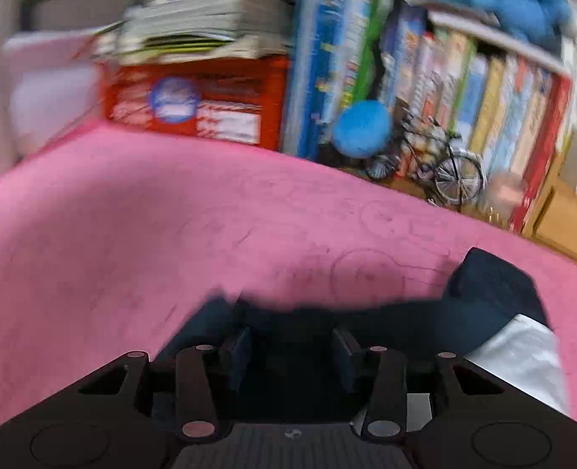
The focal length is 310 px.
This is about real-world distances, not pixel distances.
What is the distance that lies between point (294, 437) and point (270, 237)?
23.1cm

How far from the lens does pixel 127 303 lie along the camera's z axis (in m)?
0.197

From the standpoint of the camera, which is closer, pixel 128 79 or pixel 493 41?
pixel 493 41

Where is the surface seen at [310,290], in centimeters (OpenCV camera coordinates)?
(1.6, 4.2, 23.2)

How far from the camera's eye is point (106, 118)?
0.482 meters

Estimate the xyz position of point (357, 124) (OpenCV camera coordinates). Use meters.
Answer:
(0.081, -0.132, 0.355)

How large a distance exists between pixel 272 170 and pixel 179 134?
176 millimetres

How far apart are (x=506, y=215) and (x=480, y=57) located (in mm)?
206

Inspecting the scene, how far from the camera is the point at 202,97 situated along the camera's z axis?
0.398 metres

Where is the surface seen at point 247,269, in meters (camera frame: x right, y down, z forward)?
(-0.032, 0.027, 0.241)

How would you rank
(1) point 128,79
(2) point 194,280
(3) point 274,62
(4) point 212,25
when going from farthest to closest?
(1) point 128,79 → (3) point 274,62 → (4) point 212,25 → (2) point 194,280

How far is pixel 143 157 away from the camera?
392 millimetres

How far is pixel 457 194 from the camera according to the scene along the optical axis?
0.363 meters

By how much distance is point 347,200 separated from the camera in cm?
35.0

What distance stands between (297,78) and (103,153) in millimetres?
296

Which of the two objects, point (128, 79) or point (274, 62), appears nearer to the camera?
point (274, 62)

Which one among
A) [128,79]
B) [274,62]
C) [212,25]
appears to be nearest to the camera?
[212,25]

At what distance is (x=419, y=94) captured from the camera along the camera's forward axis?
1.115ft

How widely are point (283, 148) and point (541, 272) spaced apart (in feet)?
1.199

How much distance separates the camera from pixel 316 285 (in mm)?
237

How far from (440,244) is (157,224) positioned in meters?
0.285

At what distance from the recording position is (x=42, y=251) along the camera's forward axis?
22.6cm

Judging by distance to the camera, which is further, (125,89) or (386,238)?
(125,89)
